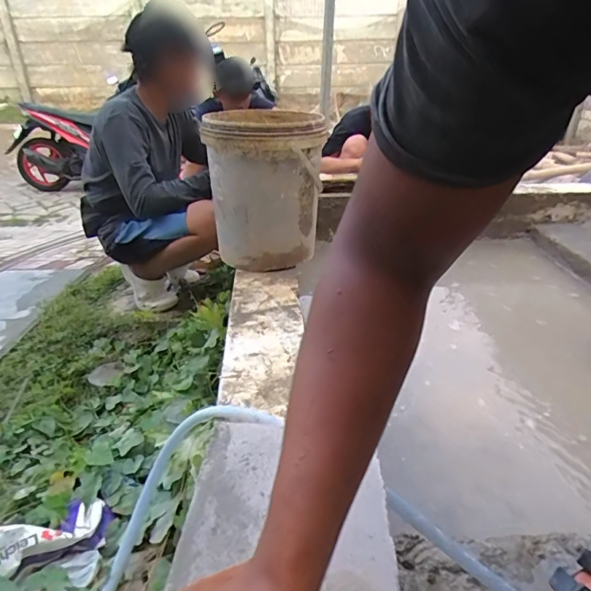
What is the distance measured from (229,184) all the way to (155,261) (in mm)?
519

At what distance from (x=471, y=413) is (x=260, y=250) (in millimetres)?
638

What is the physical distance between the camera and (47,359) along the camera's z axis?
52.87 inches

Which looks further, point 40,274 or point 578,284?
point 40,274

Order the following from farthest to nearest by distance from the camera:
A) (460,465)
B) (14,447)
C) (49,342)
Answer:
(49,342) → (14,447) → (460,465)

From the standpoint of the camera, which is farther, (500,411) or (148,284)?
(148,284)

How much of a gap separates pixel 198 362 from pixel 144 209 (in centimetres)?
52.3

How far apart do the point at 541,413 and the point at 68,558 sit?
1008 mm

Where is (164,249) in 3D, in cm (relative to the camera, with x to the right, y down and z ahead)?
(-40.8, -14.2, 138.0)

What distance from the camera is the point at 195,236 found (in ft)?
4.285

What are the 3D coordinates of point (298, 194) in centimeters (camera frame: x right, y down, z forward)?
(0.8, -25.0, 109.6)

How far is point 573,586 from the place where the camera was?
1.748 feet

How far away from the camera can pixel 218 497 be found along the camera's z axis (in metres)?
0.442

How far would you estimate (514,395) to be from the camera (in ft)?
3.463

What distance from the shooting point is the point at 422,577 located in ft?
1.874

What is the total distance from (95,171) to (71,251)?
1295 millimetres

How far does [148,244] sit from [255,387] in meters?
0.795

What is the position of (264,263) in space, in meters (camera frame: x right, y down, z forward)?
(-0.080, -0.082, 1.151)

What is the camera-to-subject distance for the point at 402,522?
615mm

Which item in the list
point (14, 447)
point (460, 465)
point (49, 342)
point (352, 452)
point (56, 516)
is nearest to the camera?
point (352, 452)

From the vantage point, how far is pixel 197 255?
4.598 feet

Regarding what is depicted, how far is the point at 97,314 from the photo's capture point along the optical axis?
1.551 meters

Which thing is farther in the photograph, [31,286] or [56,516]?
[31,286]
